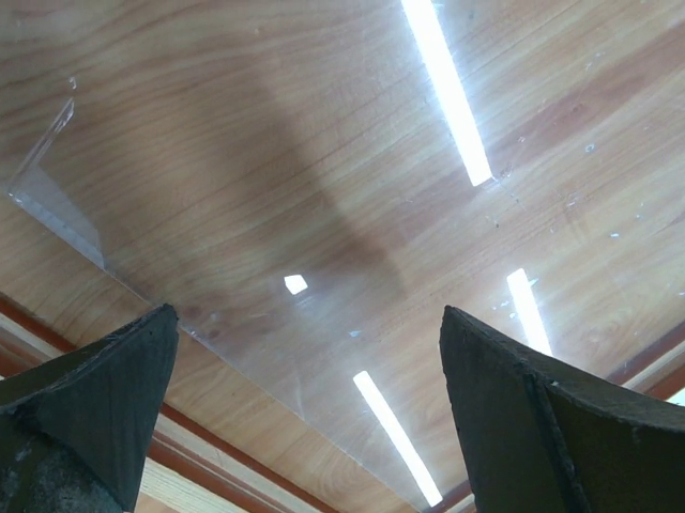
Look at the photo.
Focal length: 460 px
Input: So which is further, point x=580, y=381 or point x=625, y=196?
Output: Point x=625, y=196
Input: What's the distance from my viewpoint to point x=362, y=96?
Output: Around 136 mm
Input: Estimate the true distance between point x=362, y=96 and point x=44, y=257.
Output: Around 105 mm
Input: What's the depth to point x=283, y=153?
Output: Around 136 mm
Input: Find the distance between point x=80, y=29 and the camera.
Output: Around 109 mm
